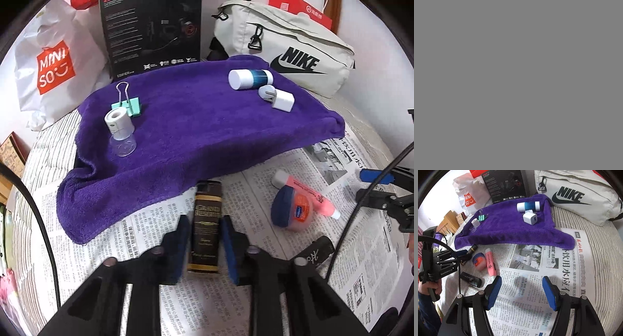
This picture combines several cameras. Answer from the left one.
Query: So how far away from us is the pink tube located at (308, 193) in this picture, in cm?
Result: 12.5 cm, roughly.
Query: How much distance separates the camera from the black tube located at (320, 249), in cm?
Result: Close to 9.8 cm.
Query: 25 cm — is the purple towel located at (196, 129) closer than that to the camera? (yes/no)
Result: Yes.
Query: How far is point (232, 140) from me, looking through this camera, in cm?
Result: The camera is 12.2 cm from point (232, 140).
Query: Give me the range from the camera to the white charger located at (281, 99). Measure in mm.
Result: That's 192 mm.
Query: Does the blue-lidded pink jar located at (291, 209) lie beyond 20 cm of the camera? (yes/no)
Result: No.
